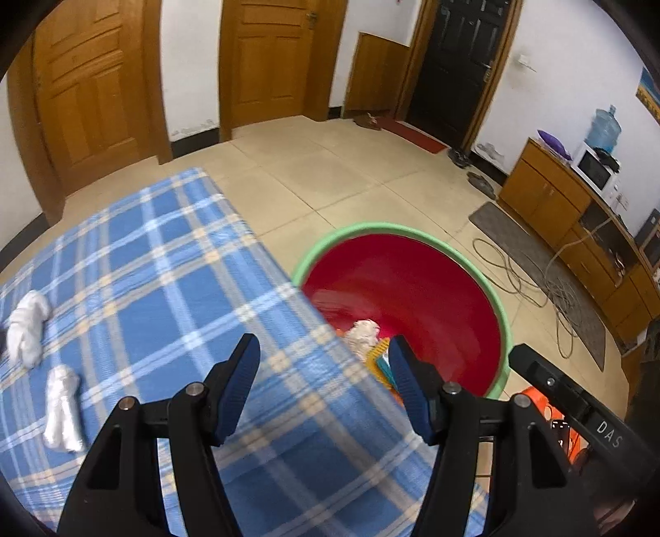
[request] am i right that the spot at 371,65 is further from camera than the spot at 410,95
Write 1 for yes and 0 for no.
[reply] 0
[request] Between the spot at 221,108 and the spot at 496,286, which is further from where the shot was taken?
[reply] The spot at 221,108 sits farther back.
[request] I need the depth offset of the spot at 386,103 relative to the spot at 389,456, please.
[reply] By about 207 cm.
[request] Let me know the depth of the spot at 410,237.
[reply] I'd say 30 cm.
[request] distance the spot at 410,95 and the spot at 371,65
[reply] roughly 68 cm
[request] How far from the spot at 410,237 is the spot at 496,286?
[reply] Roughly 102 cm.
